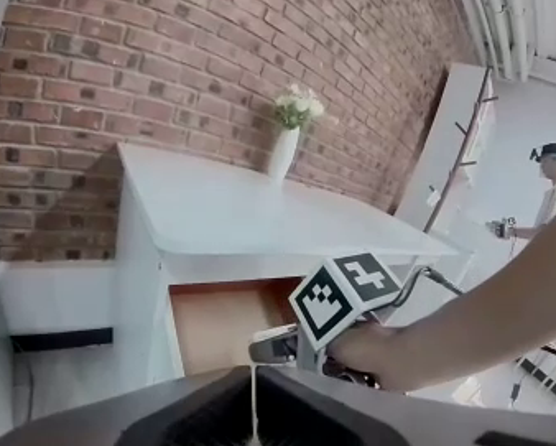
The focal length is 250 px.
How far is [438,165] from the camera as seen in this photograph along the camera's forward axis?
1.549 m

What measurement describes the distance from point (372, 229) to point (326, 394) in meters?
0.596

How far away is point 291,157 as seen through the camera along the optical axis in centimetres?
90.1

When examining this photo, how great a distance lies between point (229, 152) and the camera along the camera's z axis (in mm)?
845

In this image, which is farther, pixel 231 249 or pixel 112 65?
pixel 112 65

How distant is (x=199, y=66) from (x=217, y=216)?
0.605 meters

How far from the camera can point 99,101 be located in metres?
0.531

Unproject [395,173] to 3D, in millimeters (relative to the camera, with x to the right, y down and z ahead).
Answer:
(825, -353, 1676)

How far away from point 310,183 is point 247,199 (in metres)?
0.782

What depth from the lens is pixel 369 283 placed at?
20.7 cm

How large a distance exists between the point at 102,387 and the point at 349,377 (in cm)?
88.3

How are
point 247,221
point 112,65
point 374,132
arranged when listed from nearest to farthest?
point 247,221, point 112,65, point 374,132

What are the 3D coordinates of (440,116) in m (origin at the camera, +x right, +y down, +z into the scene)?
(1.135, -0.758, 1.547)

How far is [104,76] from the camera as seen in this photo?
51.3 cm

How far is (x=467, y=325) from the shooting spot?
0.162m

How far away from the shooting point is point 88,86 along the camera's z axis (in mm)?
497

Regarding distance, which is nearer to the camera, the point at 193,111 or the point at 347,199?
the point at 193,111

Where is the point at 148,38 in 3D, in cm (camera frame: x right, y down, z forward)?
(-33.2, -50.5, 53.9)

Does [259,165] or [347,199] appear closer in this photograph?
[259,165]

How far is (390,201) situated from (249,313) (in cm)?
164.3

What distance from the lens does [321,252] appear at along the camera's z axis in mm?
324

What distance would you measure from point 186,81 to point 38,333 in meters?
0.982

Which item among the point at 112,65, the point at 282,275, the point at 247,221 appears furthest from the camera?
the point at 112,65
